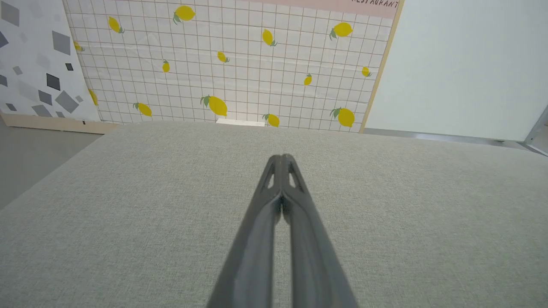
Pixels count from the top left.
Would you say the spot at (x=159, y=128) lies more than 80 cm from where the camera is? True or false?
False.
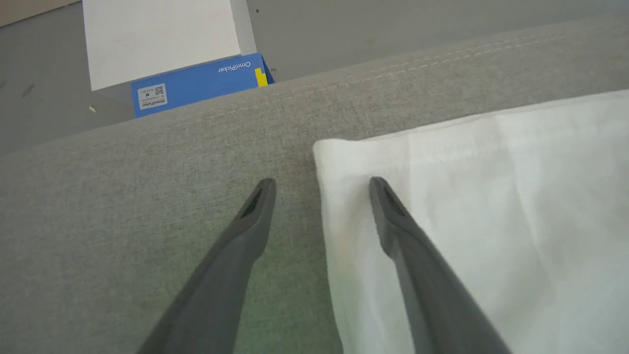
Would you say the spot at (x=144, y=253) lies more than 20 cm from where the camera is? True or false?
False.
